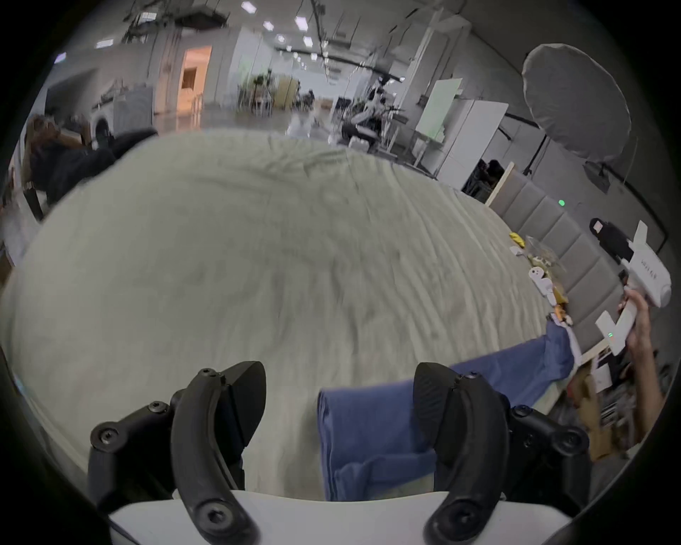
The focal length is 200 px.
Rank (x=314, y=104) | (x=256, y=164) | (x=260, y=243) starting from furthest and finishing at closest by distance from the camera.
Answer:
1. (x=314, y=104)
2. (x=256, y=164)
3. (x=260, y=243)

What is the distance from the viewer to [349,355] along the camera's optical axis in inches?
7.75

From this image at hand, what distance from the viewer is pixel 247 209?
0.308 metres

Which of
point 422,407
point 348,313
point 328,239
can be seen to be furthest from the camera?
point 328,239

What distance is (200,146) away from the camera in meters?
0.475

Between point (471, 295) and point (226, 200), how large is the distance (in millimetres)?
492

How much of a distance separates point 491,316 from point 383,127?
521.4cm

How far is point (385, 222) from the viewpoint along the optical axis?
1.355ft

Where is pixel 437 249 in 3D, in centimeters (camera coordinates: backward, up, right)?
(-41.1, 5.2, 21.3)

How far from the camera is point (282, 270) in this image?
0.246 meters

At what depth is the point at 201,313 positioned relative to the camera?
0.570 feet

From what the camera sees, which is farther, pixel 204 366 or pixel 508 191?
pixel 508 191

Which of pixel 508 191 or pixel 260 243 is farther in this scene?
pixel 508 191

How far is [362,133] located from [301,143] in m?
3.255

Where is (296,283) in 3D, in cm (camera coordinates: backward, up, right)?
(-23.9, -1.2, -5.3)

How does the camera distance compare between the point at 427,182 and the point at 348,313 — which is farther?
the point at 427,182

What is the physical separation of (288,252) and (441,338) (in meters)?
0.240

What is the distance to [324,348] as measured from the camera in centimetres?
19.3

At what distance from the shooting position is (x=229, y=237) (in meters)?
0.255

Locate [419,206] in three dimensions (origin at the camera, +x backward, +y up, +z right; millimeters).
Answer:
(-561, 202, 237)

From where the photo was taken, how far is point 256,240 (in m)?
0.266

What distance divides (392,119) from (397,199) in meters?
3.801

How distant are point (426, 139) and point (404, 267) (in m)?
4.275
